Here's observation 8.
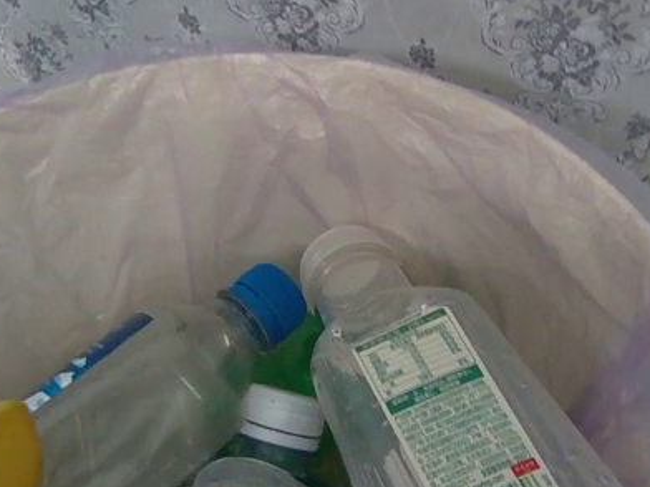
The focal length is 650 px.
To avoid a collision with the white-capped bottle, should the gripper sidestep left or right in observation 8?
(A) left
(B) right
(A)
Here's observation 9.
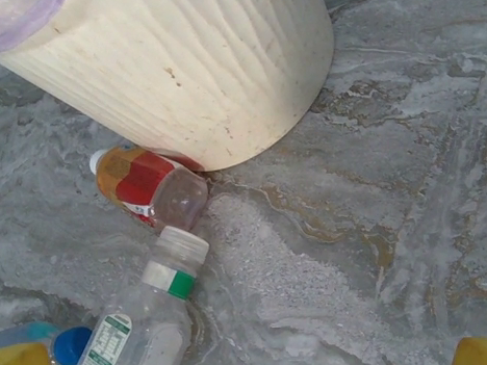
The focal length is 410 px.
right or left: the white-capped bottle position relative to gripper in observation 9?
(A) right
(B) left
(B)
